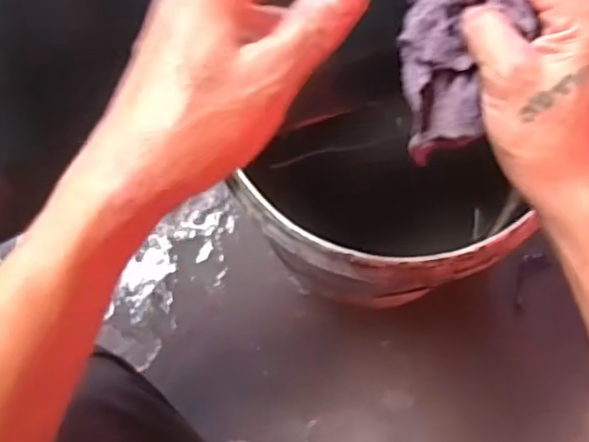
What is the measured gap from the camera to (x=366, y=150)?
0.688 meters

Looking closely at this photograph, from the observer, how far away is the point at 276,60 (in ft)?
0.911

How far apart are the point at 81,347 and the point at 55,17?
0.304 metres

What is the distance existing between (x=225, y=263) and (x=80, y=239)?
1.976 ft

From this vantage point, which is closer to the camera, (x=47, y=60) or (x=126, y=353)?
(x=47, y=60)

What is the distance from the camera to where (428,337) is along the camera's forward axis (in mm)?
793

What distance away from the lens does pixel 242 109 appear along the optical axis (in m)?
0.272

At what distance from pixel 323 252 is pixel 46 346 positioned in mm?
260

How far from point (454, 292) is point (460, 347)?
0.229ft

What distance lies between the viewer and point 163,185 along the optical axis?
0.268 meters

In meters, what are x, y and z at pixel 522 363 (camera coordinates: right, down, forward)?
(0.283, 0.177, 0.774)

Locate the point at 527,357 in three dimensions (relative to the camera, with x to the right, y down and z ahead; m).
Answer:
(0.288, 0.169, 0.770)

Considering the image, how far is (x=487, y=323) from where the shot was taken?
786 mm

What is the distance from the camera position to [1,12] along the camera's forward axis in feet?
1.570

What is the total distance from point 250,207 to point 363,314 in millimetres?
337

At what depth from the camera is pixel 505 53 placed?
0.332 m

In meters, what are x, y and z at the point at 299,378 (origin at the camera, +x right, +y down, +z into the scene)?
(0.009, 0.196, 0.795)

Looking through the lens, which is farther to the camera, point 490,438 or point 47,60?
point 490,438

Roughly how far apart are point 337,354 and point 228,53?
1.906 ft

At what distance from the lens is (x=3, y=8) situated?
0.479 m
